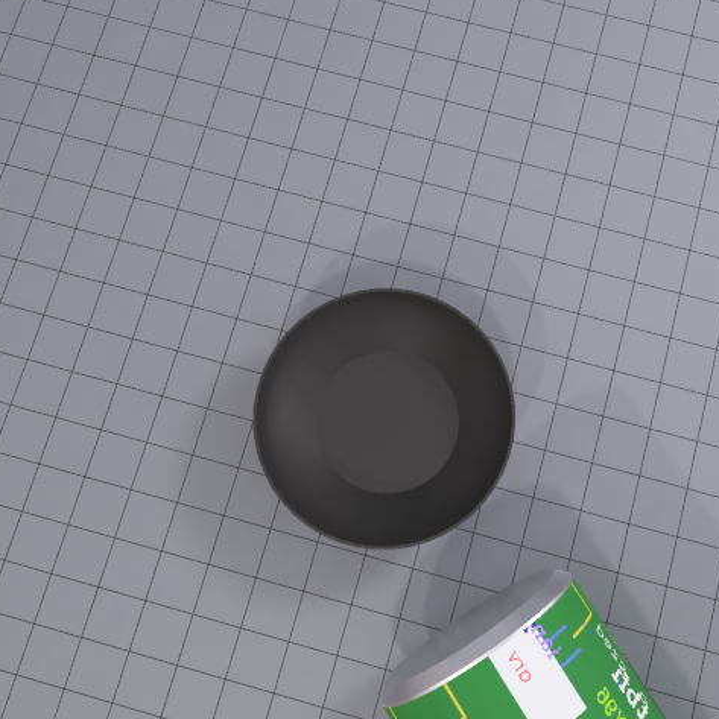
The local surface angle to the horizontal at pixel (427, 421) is 0 degrees.
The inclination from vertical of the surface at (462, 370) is 46 degrees.
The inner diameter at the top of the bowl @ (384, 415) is 9.1 cm.
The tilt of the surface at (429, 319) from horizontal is 49 degrees.
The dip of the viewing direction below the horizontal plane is 78 degrees.
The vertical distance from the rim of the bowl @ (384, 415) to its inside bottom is 2.1 cm.
